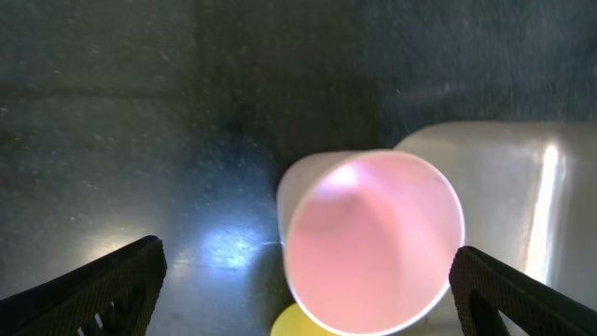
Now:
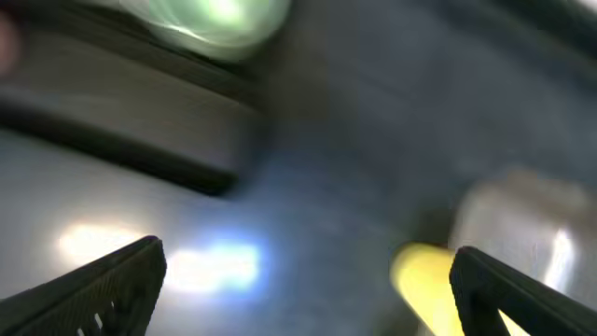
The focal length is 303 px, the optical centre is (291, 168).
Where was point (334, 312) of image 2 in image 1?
out of view
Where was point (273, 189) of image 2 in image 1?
hidden
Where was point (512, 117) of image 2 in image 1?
[415, 59]
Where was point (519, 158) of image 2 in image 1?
[439, 119]
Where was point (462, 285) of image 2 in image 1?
on the gripper
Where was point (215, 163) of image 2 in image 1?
out of view
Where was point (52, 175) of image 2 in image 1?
out of view
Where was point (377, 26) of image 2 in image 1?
out of view
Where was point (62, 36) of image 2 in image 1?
out of view
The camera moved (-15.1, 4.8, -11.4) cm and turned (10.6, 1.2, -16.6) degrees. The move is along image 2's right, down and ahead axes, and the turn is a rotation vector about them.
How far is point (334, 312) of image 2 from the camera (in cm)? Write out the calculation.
In image 1: out of view, so can't triangulate
Estimated depth ≈ 28.6 cm
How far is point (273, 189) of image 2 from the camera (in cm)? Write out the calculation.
In image 1: hidden, so can't triangulate
Estimated depth ≈ 27.1 cm
